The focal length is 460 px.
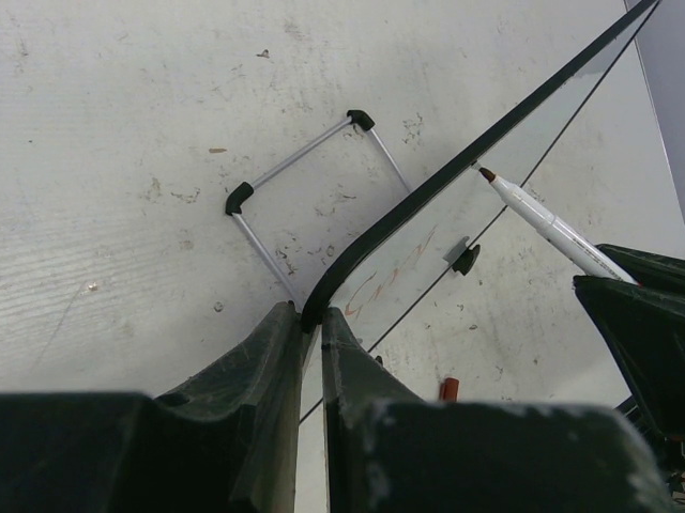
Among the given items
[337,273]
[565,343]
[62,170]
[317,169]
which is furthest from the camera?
[565,343]

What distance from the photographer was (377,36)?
42.6 centimetres

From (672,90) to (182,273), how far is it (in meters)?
0.844

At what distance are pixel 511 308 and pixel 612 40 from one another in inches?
11.08

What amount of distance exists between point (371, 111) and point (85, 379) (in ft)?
0.992

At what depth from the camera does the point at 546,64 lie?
57.9cm

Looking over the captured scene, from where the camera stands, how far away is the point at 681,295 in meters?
0.183

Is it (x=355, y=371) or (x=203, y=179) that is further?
(x=203, y=179)

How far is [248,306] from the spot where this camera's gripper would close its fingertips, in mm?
178

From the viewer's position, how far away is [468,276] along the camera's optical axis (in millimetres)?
443

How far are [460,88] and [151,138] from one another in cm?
32.1

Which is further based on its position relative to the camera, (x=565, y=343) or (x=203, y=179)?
(x=565, y=343)

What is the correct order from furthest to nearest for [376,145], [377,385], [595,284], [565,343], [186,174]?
[565,343], [376,145], [186,174], [595,284], [377,385]

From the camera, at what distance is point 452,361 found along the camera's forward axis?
16.33 inches

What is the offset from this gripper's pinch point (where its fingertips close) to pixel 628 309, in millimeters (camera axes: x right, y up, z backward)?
(125, -2, -38)

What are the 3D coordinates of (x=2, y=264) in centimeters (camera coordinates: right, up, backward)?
(-18.5, -0.4, -24.3)

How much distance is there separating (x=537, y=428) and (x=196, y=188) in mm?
305

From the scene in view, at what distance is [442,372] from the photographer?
1.334 feet

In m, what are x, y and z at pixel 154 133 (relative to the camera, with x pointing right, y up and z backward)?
(-0.123, 0.081, -0.299)

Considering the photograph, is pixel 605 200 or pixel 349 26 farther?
pixel 605 200

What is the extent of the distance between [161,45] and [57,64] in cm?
6.8

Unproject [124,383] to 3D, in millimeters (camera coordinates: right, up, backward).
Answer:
(-129, -75, -267)

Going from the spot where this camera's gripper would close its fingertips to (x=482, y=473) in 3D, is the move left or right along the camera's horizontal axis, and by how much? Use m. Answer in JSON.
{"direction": "right", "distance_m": 0.020}

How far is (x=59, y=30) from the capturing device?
277 mm

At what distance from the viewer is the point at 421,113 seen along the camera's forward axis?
44.1 cm

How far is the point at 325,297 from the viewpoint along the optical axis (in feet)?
0.447

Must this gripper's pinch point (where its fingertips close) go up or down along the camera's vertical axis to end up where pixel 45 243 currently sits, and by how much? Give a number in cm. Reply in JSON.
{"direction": "up", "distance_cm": 2.6}
